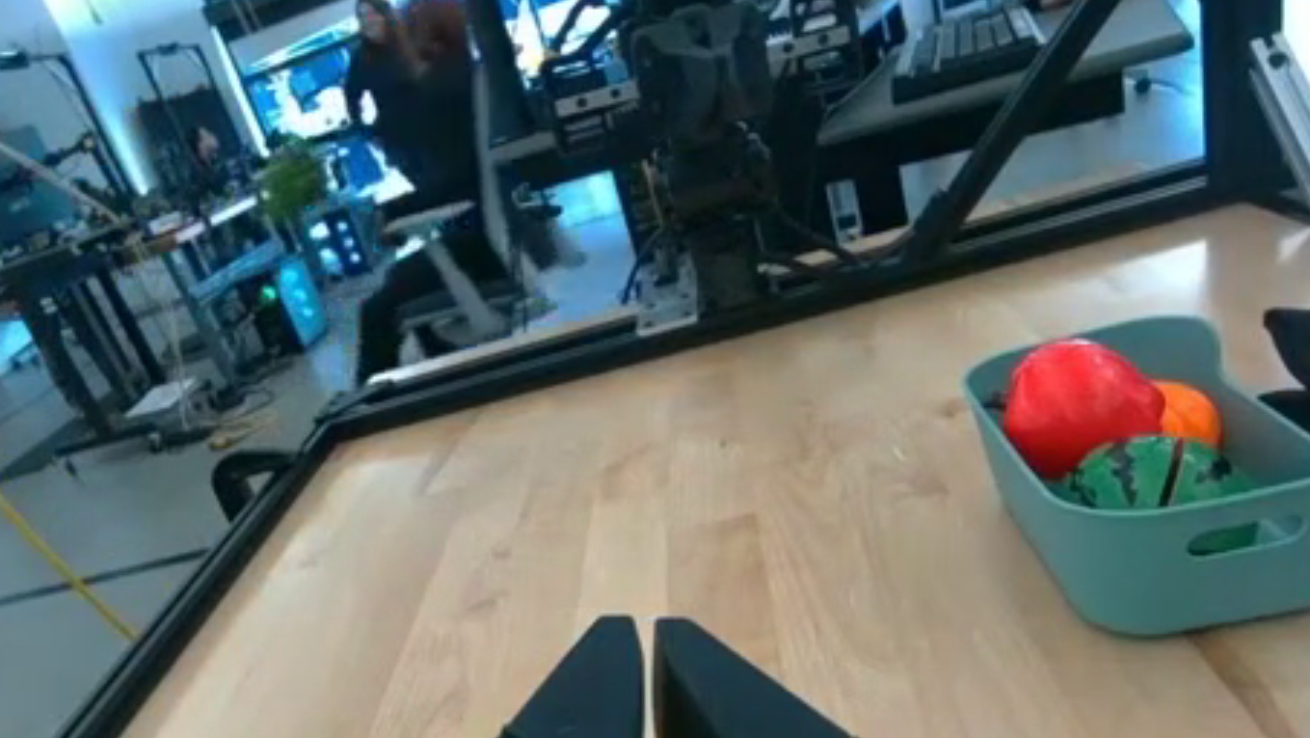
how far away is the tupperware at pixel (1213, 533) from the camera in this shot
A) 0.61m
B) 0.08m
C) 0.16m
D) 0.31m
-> D) 0.31m
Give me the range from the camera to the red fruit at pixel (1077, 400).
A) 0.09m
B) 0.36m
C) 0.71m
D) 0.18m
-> B) 0.36m
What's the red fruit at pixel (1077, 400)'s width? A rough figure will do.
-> 0.05m
